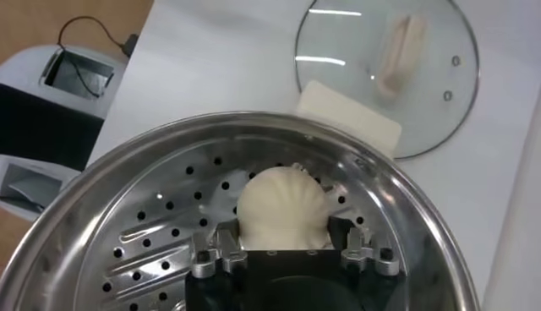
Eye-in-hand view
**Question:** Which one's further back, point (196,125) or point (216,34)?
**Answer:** I'd go with point (216,34).

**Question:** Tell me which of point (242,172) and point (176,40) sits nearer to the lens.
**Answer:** I'd say point (242,172).

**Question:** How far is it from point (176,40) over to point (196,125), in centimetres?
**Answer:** Roughly 28.1 centimetres.

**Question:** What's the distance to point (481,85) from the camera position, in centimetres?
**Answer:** The camera is 41.9 centimetres from point (481,85).

